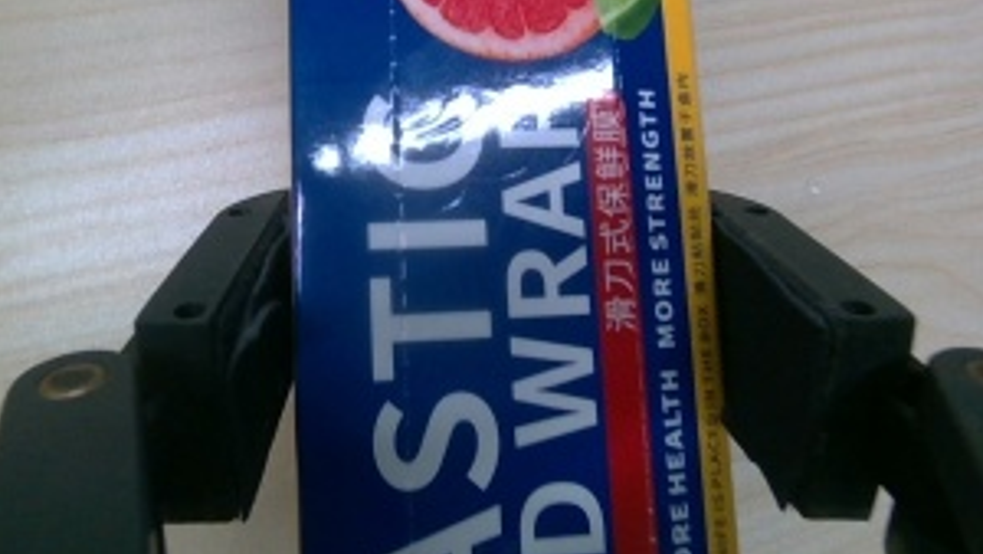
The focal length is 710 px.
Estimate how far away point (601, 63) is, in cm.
8.9
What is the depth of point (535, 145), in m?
0.087
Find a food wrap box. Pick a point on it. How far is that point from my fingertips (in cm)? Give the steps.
Where the fingertips would meet: at (483, 244), depth ≈ 11.4 cm
Food wrap box: at (516, 467), depth ≈ 8.1 cm
Forward = object depth - fingertip depth = 8.1 - 11.4 = -3.3 cm
Right of the fingertips ≈ 0.1 cm
Down from the fingertips ≈ 2.3 cm
Total distance = sqrt(forward^2 + right^2 + down^2) = sqrt((-3.3)^2 + 0.1^2 + 2.3^2) = 4.0 cm
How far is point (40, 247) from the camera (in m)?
0.125
